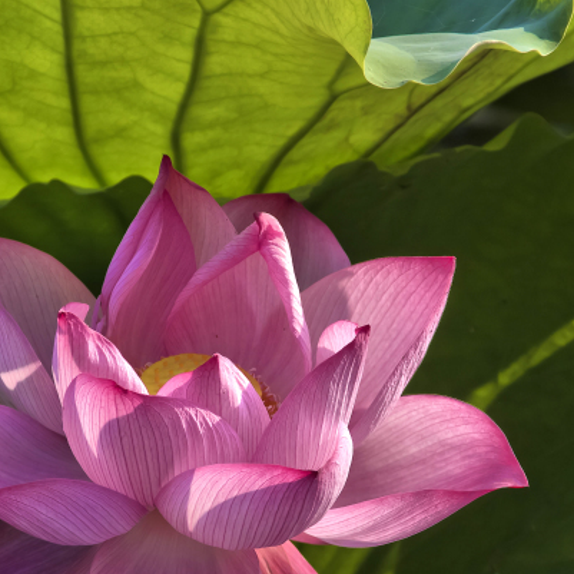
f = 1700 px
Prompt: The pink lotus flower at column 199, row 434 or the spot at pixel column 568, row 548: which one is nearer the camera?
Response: the pink lotus flower at column 199, row 434

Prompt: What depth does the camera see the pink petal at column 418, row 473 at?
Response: 60.6 centimetres

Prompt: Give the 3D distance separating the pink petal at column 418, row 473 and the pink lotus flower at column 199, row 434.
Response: 8.8 centimetres

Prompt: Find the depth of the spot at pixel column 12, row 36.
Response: 65.7 centimetres

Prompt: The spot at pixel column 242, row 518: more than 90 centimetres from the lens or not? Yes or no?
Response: no

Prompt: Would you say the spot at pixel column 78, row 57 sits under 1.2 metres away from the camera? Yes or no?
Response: yes

